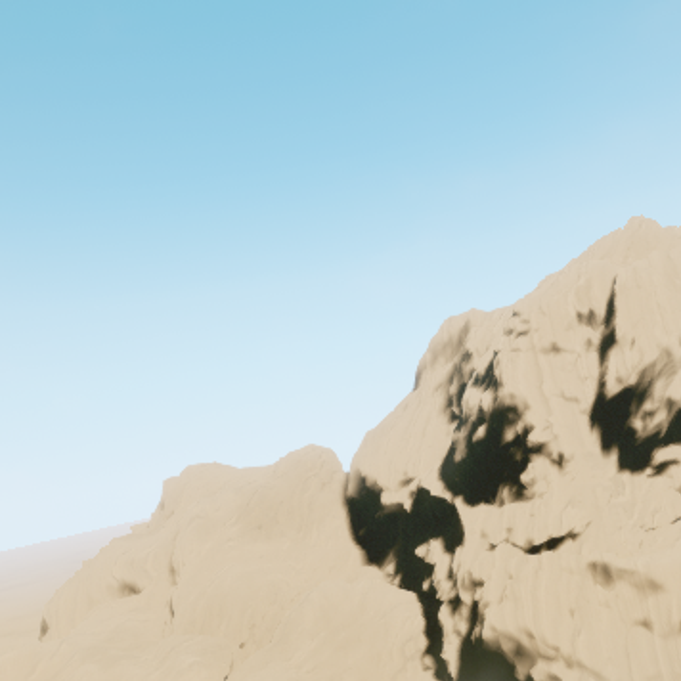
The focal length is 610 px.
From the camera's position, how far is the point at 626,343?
1904 inches

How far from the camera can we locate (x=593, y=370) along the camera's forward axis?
5015 centimetres

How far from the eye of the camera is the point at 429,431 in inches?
2668

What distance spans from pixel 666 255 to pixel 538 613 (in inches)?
1275

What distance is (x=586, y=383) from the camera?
50197mm

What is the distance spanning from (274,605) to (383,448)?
1997 cm

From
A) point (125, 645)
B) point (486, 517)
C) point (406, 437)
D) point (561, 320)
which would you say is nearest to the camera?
point (561, 320)

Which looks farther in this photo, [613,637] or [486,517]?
[486,517]

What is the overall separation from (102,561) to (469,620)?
148 feet

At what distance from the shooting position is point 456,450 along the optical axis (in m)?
56.9

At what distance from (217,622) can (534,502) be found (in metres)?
33.8

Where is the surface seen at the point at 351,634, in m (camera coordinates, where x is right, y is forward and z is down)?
(1.17, 57.41, 26.96)

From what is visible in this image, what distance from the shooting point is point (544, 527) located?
47.6 meters

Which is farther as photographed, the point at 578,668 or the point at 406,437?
the point at 406,437

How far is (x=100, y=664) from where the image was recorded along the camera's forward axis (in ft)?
182

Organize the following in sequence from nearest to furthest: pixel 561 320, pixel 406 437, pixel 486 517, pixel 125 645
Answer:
pixel 561 320 < pixel 486 517 < pixel 125 645 < pixel 406 437

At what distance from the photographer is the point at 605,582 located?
44.2 m

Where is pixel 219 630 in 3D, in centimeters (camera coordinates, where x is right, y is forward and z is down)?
(-1158, 6139, 2814)

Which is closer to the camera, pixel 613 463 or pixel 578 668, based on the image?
pixel 578 668

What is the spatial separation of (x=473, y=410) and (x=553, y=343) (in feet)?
31.7

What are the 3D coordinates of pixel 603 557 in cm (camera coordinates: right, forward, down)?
(1900, 4366, 1559)

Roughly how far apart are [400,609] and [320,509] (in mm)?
19129

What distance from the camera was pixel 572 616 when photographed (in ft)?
145
